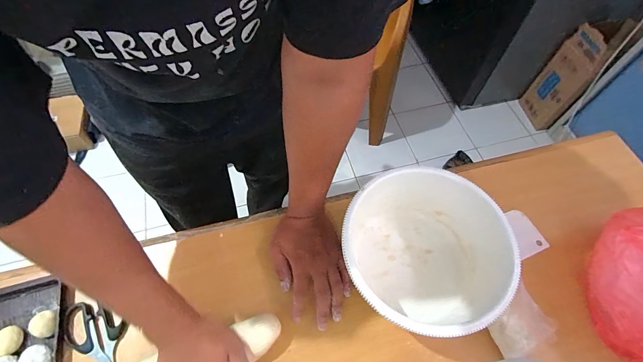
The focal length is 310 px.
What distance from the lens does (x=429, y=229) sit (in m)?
0.50

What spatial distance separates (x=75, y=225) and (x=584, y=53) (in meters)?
1.80

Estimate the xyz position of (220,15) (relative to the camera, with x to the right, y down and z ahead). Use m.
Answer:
(-0.079, -0.131, 0.248)

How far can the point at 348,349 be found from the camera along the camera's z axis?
1.449ft

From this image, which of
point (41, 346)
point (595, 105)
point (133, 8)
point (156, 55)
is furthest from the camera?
point (595, 105)

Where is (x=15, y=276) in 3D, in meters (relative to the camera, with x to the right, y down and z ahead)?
(-0.455, 0.143, 0.468)

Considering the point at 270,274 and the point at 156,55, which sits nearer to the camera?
the point at 156,55

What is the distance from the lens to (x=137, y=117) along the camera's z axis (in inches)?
20.14

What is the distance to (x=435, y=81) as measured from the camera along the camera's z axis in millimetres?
1749

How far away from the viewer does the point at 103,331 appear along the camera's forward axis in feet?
1.42

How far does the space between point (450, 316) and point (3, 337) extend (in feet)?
1.99

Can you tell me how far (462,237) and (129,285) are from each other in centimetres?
45.0

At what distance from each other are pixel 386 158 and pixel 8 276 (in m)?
1.30

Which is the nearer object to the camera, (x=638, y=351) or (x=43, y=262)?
(x=43, y=262)

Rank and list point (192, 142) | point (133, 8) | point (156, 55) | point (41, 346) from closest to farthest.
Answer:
point (133, 8) → point (156, 55) → point (41, 346) → point (192, 142)

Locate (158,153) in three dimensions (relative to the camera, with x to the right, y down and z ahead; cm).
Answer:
(-29.8, -4.9, 57.4)

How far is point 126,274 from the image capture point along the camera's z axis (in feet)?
1.17

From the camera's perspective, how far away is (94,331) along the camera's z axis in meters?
0.43

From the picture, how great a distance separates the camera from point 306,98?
1.096 feet

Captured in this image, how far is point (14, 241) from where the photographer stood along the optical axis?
0.29 meters

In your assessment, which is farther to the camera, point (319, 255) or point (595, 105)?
point (595, 105)

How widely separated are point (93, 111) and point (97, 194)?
25.9 cm

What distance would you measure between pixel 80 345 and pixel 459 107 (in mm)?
1710
